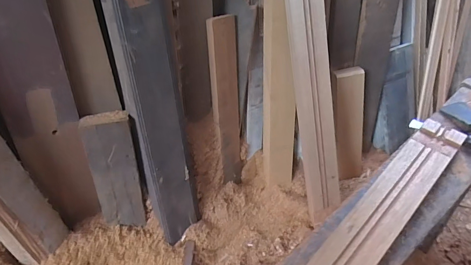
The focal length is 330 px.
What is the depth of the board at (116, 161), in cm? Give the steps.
Opposite edges: (102, 112), (122, 224)
Real span: about 33.2 cm
Span in the image = sqrt((122 - 102)^2 + (224 - 112)^2) = 114 px
Depth = focal length * real span / span in the image = 330 * 33.2 / 114 = 96.1 cm
